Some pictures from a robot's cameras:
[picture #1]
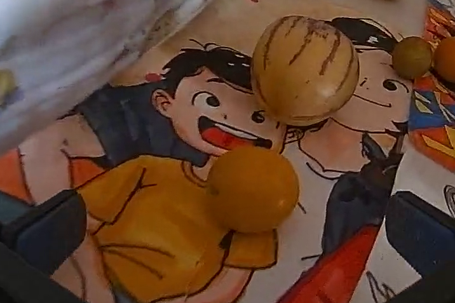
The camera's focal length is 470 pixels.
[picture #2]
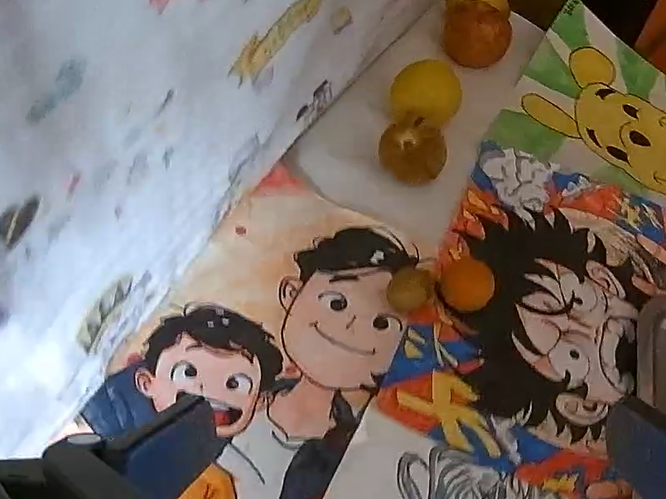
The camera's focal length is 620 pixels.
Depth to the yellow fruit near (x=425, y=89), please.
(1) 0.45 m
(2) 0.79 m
1
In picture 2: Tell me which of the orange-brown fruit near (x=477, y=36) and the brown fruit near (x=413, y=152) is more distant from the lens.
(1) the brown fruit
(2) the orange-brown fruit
2
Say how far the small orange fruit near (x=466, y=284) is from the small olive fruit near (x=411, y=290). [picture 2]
0.04 m
